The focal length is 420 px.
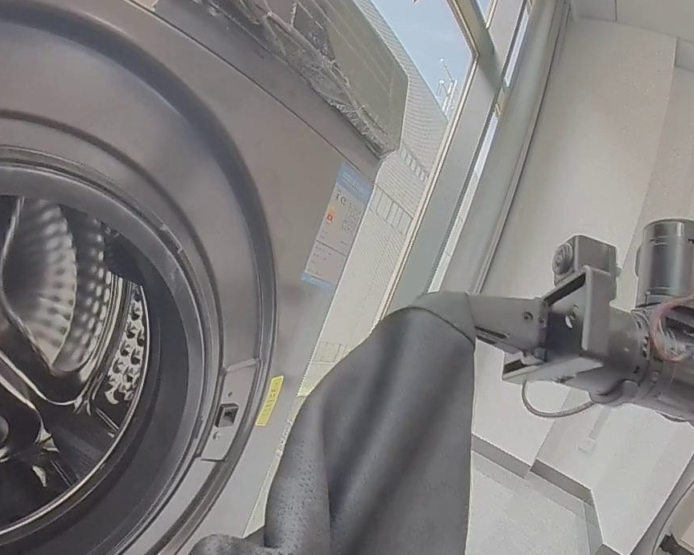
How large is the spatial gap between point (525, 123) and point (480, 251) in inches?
29.74

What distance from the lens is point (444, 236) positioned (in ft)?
7.024

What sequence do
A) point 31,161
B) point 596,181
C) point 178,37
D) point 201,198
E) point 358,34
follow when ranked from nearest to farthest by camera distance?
point 31,161
point 178,37
point 201,198
point 358,34
point 596,181

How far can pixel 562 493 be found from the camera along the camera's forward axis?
2156 millimetres

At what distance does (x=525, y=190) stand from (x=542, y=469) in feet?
5.420

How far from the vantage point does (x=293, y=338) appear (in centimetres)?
38.9

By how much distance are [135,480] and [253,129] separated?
11.75 inches

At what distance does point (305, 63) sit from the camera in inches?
11.47

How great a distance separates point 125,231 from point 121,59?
9.5 cm

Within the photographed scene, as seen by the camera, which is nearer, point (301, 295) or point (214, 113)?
point (214, 113)

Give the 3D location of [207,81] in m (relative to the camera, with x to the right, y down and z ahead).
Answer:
(-0.077, -0.120, 0.238)

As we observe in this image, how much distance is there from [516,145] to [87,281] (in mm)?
2275

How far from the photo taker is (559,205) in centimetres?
231.7

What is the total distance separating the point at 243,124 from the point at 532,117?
7.990ft

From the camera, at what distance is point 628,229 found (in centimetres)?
216.8

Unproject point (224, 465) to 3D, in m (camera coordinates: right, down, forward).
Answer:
(-0.118, 0.180, 0.363)

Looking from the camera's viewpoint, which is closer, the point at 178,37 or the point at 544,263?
the point at 178,37

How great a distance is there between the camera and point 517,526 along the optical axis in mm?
1462

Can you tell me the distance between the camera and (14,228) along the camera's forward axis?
15.46 inches

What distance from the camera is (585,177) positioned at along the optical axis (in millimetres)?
2282

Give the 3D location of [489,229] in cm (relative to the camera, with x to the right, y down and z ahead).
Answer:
(74.6, -27.3, 223.9)

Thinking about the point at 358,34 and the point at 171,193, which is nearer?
the point at 171,193

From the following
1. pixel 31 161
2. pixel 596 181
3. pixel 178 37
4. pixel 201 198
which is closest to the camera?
pixel 31 161
